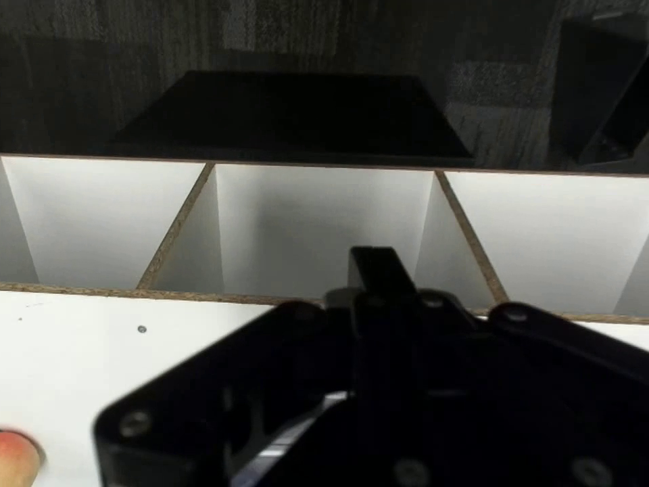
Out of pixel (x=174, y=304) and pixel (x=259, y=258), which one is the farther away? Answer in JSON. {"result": "pixel (x=259, y=258)"}
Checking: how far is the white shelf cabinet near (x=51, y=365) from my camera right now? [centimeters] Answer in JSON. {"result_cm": 43.4}
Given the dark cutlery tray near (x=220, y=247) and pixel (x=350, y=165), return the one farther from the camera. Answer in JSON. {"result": null}
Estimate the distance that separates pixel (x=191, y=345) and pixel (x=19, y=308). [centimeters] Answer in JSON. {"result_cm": 14.9}
